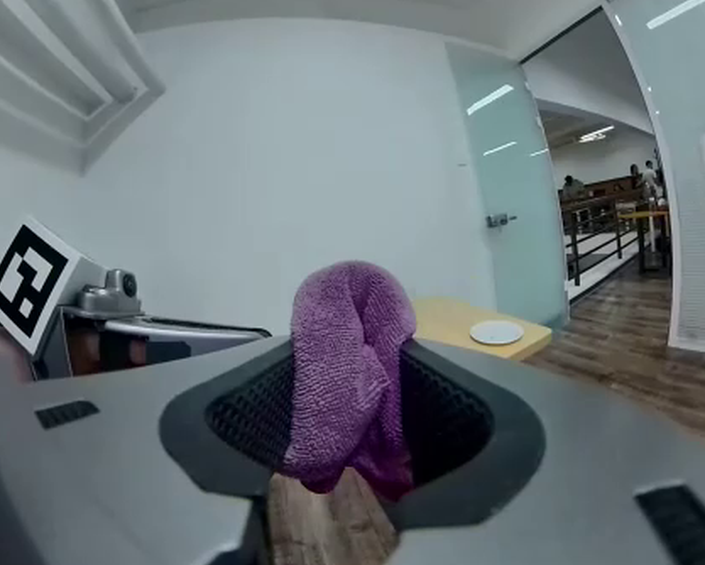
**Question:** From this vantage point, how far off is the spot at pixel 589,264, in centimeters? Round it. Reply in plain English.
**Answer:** From the lens, the spot at pixel 589,264 is about 256 cm away.

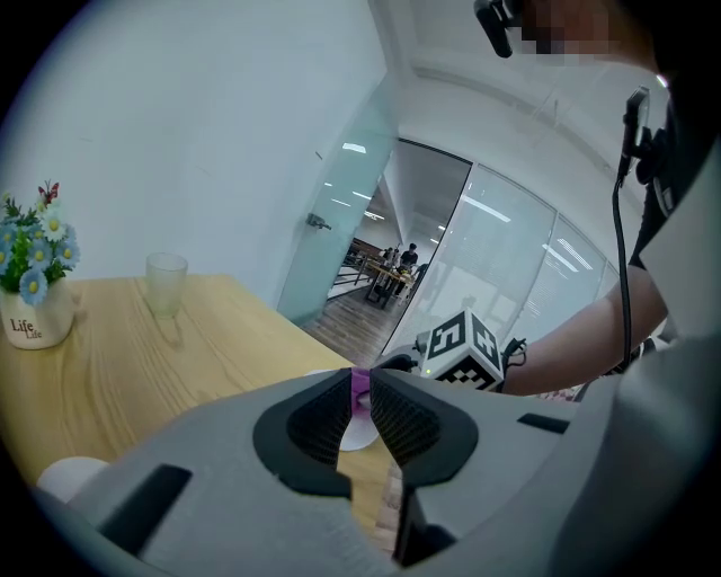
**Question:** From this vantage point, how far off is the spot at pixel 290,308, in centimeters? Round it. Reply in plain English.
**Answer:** From the lens, the spot at pixel 290,308 is about 135 cm away.

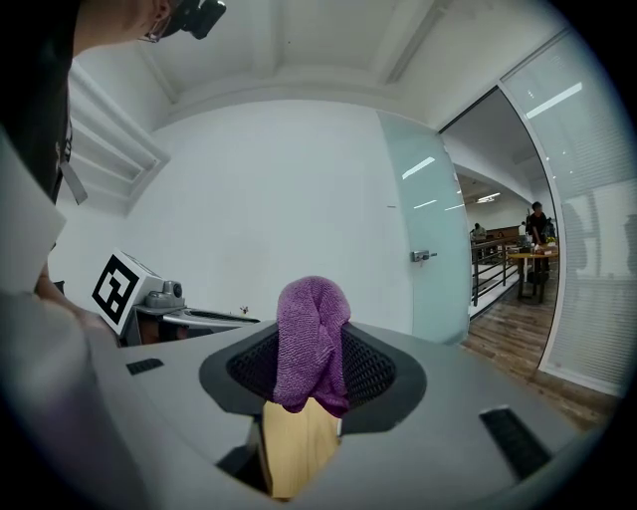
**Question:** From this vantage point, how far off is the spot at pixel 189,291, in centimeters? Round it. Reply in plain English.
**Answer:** From the lens, the spot at pixel 189,291 is about 84 cm away.

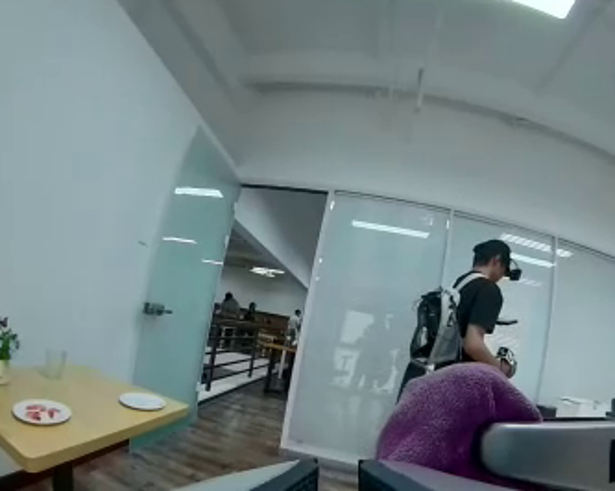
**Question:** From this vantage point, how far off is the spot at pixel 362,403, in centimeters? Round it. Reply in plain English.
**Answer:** From the lens, the spot at pixel 362,403 is about 200 cm away.

